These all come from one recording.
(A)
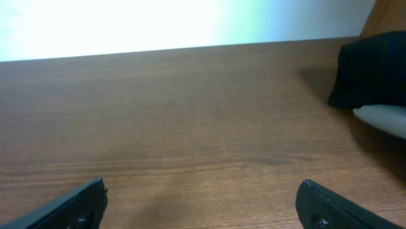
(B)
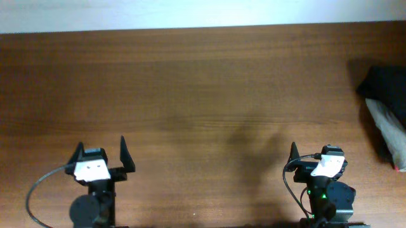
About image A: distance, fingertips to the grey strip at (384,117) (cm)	32.8
